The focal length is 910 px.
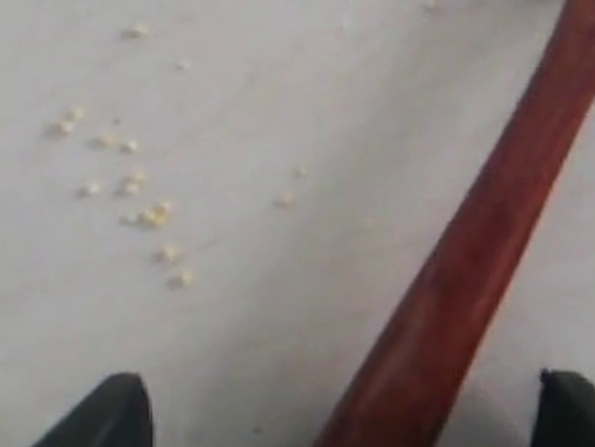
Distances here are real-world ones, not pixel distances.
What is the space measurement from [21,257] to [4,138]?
0.058 feet

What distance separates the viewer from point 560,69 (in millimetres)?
116

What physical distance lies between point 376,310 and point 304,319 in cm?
1.1

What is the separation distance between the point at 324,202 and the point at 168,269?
0.98 inches

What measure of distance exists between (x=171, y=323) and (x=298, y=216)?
24 mm

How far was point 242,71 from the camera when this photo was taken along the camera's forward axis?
0.436 feet

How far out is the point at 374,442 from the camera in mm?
121

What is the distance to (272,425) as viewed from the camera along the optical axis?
134 millimetres

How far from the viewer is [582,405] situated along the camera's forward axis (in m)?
0.106

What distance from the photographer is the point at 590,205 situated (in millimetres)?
127

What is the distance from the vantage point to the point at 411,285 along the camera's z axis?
123mm

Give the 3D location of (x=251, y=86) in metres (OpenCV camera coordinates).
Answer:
(-0.007, -0.020, 0.133)

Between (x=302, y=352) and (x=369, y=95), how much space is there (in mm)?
38

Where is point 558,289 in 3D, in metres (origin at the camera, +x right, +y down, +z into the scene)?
(0.037, 0.009, 0.128)

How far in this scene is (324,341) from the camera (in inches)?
5.22

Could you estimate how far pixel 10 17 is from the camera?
0.449 ft

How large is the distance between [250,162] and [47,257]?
0.033 metres

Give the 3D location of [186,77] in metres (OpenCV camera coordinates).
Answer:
(-0.016, -0.021, 0.134)
